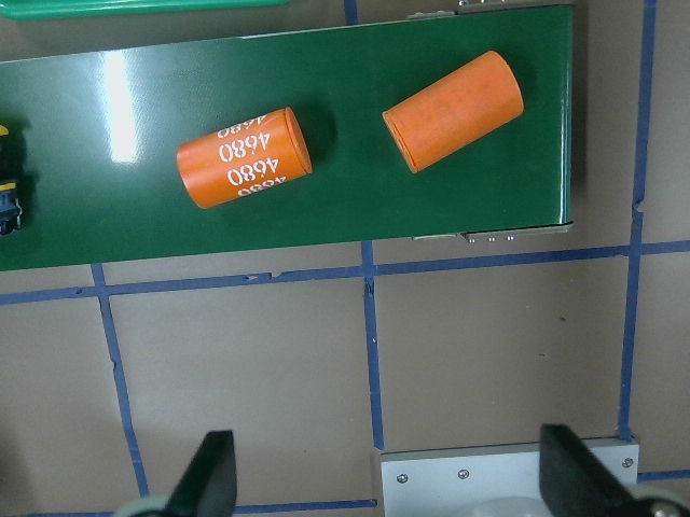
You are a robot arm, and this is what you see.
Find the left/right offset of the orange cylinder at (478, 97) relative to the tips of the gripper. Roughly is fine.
Right by 7 cm
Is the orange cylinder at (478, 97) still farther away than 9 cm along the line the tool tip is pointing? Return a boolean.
True
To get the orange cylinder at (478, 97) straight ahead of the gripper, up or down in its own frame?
Up
